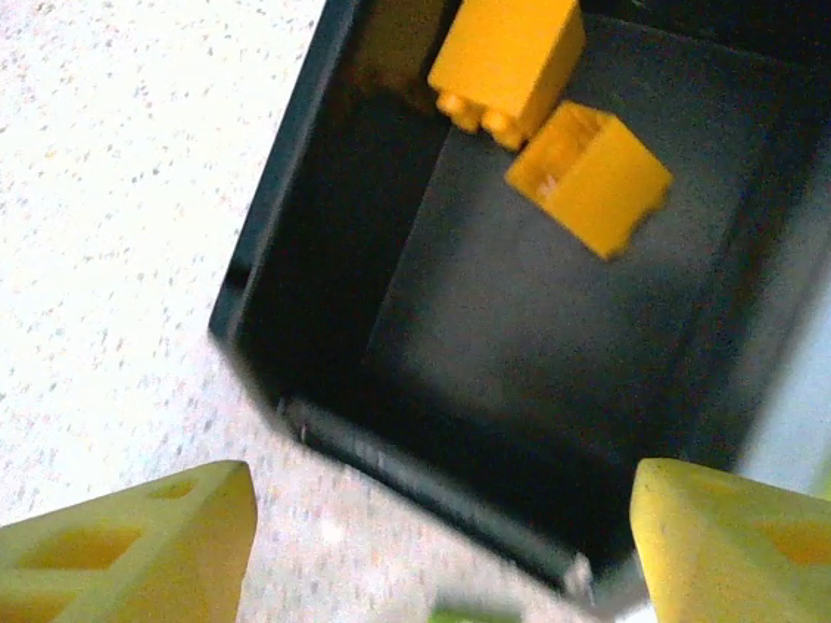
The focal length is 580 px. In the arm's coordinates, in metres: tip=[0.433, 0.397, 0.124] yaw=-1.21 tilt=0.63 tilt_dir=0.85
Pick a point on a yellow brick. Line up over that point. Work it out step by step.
Yellow brick: at (501, 69)
Where the gripper would land: (542, 406)
Error right in the image ~ -0.004 m
Error up in the image ~ 0.100 m
Image right, in the arm's axes = (cos(yaw), sin(yaw)) = (cos(-1.21), sin(-1.21)) = (0.353, -0.936)
Image up, in the arm's axes = (-sin(yaw), cos(yaw)) = (0.936, 0.353)
Move = error right * image right + error up * image up = -0.004 * (0.353, -0.936) + 0.100 * (0.936, 0.353) = (0.092, 0.039) m
New position = tip + move = (0.433, 0.397) + (0.092, 0.039) = (0.525, 0.436) m
Distance to move = sqrt(0.092**2 + 0.039**2) = 0.100 m
Already lined up (within 0.02 m)? 0.100 >= 0.02, so no
